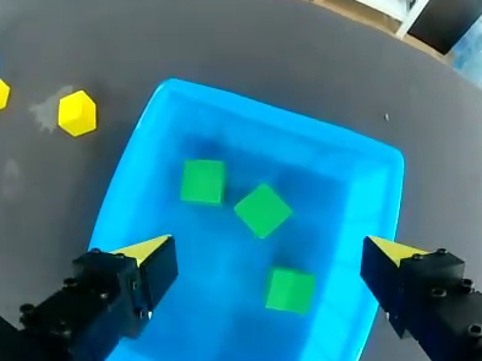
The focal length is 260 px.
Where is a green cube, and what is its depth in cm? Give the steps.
Location: (263, 209)
Endpoints: (248, 195), (277, 226)
Apparent size = √((277 − 248)² + (226 − 195)²) = 42 px
Physical size ≈ 2.8 cm
Distance = focal length × physical size ÷ apparent size = 260 × 2.8 ÷ 42 = 17.3 cm
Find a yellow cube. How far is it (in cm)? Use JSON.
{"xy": [76, 108], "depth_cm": 18.3}
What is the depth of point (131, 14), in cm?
26.1
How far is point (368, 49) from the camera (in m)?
0.276
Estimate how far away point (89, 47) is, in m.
0.239
